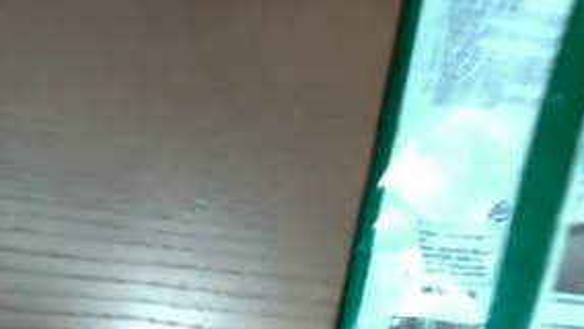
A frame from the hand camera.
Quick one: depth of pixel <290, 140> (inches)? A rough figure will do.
about 9 inches
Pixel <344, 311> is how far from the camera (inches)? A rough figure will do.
about 10 inches
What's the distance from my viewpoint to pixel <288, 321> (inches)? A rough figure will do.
about 10 inches
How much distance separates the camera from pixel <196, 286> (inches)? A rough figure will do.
about 9 inches
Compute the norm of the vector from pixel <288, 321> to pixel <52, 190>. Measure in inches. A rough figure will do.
about 4 inches
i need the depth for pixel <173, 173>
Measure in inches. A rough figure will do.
about 9 inches
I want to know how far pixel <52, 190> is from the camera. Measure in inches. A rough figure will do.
about 9 inches
